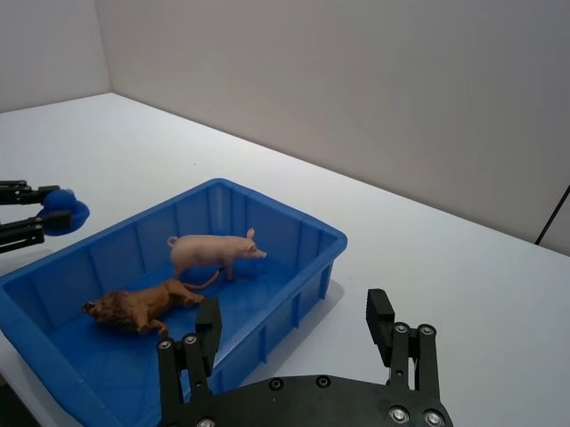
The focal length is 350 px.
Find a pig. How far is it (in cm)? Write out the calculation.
Location: (197, 249)
Opposite edges: (172, 261), (265, 251)
Size in the image = sqrt((265 - 172)**2 + (261 - 251)**2) = 94 px
Real size ~ 9.2 cm
Distance = focal length * real size / size in the image = 350 * 9.2 / 94 = 34.3 cm
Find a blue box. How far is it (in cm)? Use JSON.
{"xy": [100, 371], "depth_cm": 27.5}
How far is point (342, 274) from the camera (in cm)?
38.7
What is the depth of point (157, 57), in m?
0.735
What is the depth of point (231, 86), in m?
0.650
